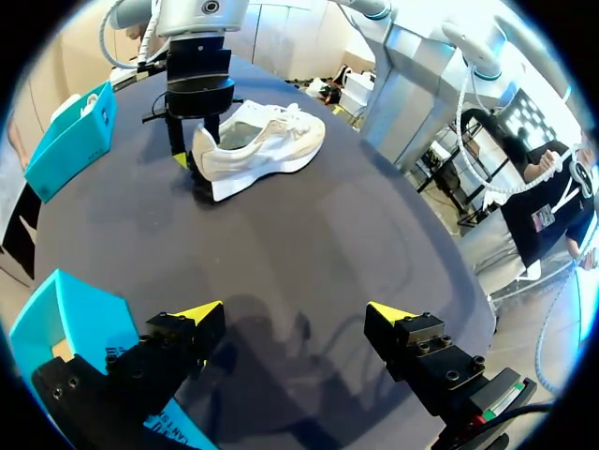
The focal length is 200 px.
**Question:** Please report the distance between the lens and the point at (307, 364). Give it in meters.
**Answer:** 0.221 m

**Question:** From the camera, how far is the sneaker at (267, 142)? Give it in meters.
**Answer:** 0.274 m

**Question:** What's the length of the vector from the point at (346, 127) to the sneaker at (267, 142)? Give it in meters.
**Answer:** 0.343 m

